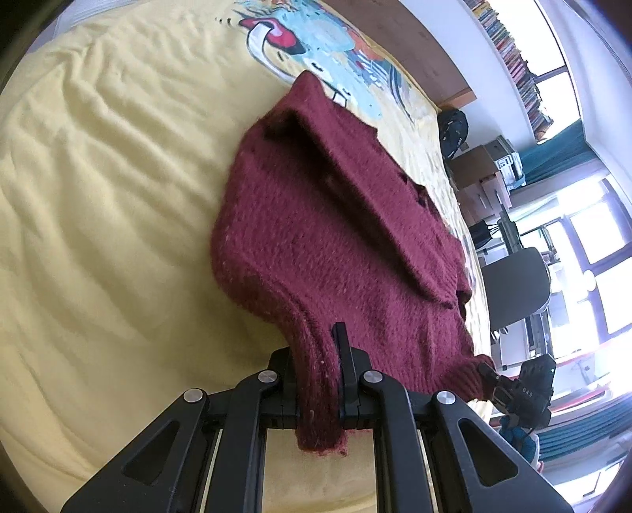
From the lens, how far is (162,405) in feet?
0.34

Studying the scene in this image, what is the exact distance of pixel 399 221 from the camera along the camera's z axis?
0.962ft

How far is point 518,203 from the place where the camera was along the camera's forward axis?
1641 millimetres

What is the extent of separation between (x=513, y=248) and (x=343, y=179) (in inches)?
67.44

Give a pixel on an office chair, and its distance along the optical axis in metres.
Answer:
[518, 288], 1.010 metres

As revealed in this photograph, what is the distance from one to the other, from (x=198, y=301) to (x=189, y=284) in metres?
0.01

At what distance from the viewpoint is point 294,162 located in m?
0.21

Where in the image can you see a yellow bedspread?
[99,205]

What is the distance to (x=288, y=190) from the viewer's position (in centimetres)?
20.3

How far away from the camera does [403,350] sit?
255mm

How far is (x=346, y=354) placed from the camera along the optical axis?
0.298ft

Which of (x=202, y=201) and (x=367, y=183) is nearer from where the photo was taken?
(x=202, y=201)

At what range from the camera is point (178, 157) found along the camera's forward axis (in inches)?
6.01

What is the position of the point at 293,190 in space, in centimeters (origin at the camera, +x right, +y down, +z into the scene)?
(-2.2, -6.7, 20.7)

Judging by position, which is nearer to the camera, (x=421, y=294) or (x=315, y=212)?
(x=315, y=212)

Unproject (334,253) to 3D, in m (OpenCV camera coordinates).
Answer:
(0.015, -0.011, 0.218)

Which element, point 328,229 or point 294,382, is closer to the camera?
point 294,382

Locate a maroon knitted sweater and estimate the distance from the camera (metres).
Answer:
[340, 245], 0.227 metres

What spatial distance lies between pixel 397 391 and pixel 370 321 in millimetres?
163

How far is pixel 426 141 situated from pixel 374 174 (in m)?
1.01
